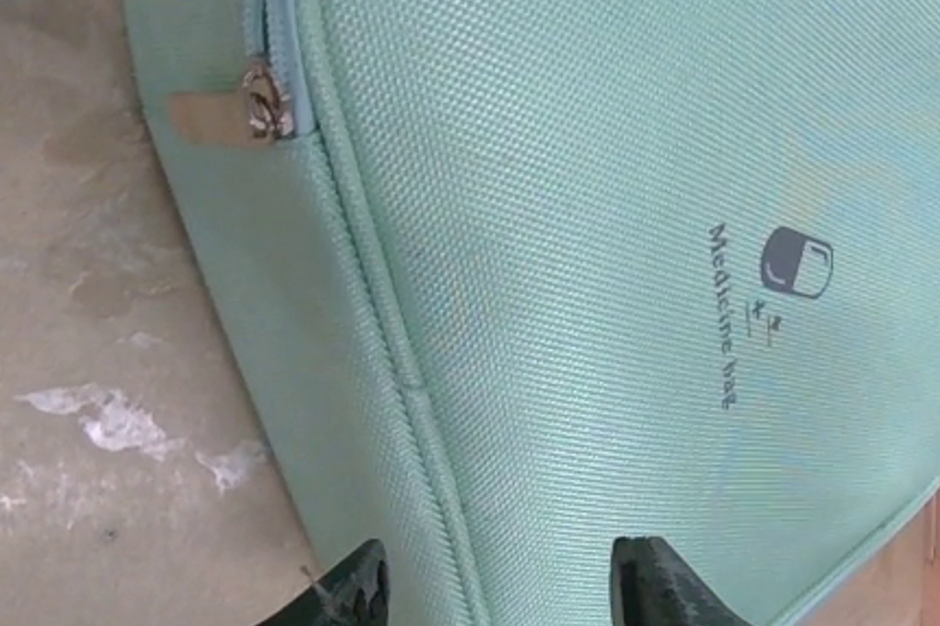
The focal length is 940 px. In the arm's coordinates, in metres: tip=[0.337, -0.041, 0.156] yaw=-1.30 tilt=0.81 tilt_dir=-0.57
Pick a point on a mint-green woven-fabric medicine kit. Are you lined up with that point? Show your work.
Mint-green woven-fabric medicine kit: pixel (570, 107)
Where the gripper would land, going straight down: (205, 353)
Error right in the picture ~ 0.051 m
Error up in the picture ~ 0.066 m
Picture right, in the arm's axes = (cos(yaw), sin(yaw)) = (cos(-1.30), sin(-1.30)) = (0.267, -0.964)
Picture up, in the arm's axes = (-sin(yaw), cos(yaw)) = (0.964, 0.267)
Move = error right * picture right + error up * picture up = 0.051 * (0.267, -0.964) + 0.066 * (0.964, 0.267) = (0.077, -0.032) m
Target = tip + move = (0.337, -0.041) + (0.077, -0.032) = (0.414, -0.073) m
Length of the move = sqrt(0.077**2 + (-0.032)**2) = 0.083 m
Lined up (within 0.02 m)? 0.083 >= 0.02, so no
